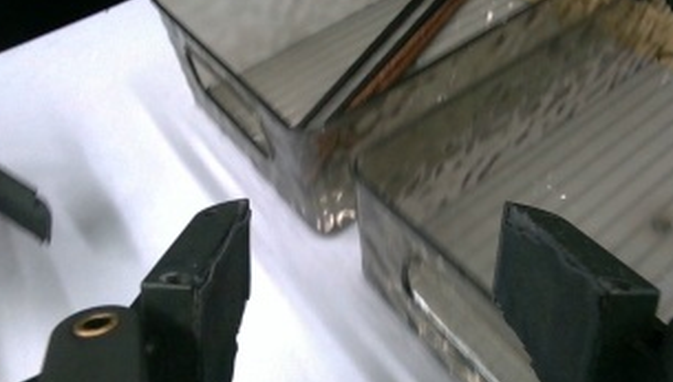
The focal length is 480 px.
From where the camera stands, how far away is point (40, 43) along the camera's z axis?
383mm

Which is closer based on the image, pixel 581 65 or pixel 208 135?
pixel 581 65

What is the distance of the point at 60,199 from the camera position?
28.0 centimetres

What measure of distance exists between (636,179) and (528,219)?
20.0 centimetres

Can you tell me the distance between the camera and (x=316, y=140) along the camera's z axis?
0.624ft

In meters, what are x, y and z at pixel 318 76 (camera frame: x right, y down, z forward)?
(-0.012, -0.077, 0.325)

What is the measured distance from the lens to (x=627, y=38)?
10.28 inches

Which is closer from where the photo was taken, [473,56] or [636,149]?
[473,56]

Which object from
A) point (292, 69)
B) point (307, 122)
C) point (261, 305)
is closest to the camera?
point (261, 305)

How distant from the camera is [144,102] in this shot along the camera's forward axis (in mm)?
328

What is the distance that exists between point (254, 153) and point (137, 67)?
0.16 metres

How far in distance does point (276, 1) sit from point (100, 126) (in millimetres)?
144

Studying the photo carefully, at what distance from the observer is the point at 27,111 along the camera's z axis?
0.33m

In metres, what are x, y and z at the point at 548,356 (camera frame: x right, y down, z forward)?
(0.037, 0.029, 0.083)

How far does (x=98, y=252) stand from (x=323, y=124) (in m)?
0.15

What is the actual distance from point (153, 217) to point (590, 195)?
0.766 ft

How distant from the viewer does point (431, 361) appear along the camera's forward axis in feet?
0.67

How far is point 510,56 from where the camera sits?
239 mm

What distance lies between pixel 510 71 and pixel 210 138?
180 millimetres

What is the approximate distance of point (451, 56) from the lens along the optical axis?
21.1 centimetres

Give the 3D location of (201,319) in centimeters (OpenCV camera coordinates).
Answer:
(-1.9, 1.8, 6.7)

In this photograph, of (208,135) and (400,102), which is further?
(208,135)

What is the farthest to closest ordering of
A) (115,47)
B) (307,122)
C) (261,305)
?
(115,47) → (307,122) → (261,305)
